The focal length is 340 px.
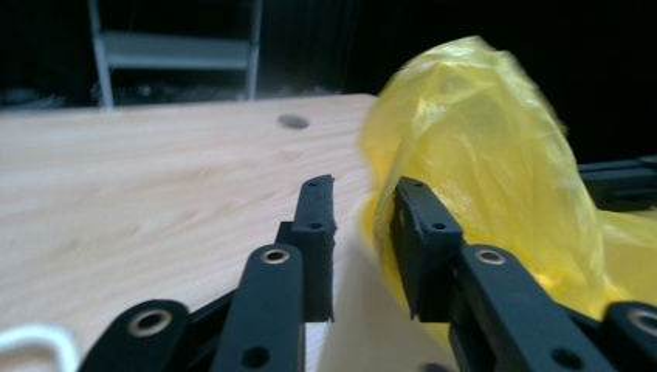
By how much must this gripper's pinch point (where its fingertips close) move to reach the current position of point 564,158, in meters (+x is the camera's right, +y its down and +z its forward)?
(0.074, -0.017, 0.005)

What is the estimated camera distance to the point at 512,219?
0.426 ft

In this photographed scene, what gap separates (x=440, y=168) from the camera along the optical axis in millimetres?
133

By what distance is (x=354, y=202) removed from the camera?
1.265 ft

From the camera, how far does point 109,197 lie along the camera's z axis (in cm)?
30.7

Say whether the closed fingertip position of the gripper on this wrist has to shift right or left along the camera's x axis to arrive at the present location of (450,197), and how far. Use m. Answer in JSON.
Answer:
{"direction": "right", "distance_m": 0.038}

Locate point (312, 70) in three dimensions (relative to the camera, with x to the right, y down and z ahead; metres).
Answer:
(-0.121, -0.825, 2.384)

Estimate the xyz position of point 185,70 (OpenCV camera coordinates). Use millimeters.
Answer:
(-853, -688, 1981)

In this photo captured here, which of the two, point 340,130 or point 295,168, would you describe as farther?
point 340,130

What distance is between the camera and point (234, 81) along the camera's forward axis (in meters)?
2.121

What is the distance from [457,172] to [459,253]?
0.067 m

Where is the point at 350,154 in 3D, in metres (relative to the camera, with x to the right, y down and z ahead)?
(0.031, -0.047, 0.481)

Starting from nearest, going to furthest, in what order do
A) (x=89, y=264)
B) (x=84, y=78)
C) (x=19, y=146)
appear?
(x=89, y=264), (x=19, y=146), (x=84, y=78)

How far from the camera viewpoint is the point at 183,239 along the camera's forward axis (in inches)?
11.31

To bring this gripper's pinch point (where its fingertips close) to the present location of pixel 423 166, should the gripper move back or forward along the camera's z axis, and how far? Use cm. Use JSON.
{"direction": "forward", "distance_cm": 1.9}

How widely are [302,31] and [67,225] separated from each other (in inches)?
84.90

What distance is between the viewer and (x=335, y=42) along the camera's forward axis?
2.357 meters

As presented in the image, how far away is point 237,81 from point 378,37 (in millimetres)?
1098

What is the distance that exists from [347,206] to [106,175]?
248 mm

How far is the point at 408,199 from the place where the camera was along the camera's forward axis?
0.296ft

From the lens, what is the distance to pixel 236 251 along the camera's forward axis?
28.8 cm

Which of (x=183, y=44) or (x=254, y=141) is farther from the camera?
(x=183, y=44)

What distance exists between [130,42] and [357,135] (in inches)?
59.73

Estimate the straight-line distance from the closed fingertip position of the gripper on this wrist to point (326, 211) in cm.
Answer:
3.0

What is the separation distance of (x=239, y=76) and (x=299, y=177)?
1.912m

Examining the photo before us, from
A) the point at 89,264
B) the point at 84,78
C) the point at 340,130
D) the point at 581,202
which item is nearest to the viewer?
the point at 581,202

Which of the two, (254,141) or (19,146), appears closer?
(19,146)
